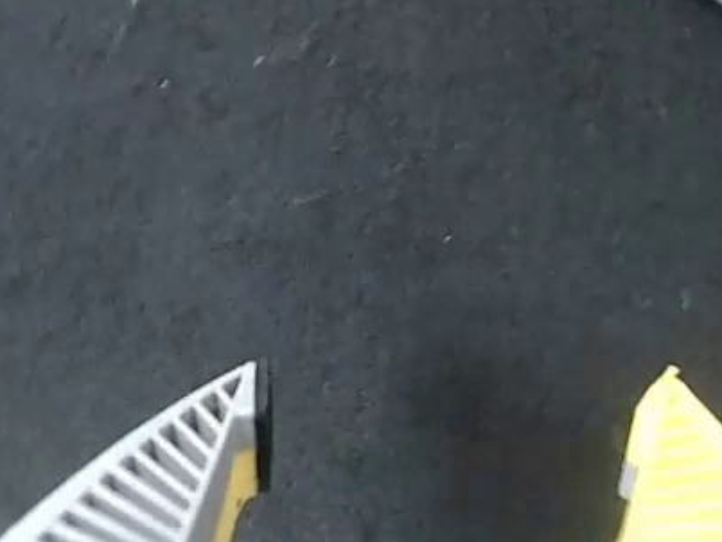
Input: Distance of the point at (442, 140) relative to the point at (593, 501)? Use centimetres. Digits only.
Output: 7.8
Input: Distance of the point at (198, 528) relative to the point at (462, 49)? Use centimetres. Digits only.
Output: 12.2
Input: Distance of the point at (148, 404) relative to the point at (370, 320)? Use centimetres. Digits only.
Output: 5.1
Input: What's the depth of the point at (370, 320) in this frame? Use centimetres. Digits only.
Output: 17.0
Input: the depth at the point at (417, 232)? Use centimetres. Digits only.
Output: 17.3
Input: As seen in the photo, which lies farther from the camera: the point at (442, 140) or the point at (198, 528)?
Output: point at (442, 140)
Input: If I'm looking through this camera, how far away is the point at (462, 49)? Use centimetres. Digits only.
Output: 18.0
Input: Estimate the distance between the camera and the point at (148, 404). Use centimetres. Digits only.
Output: 17.3
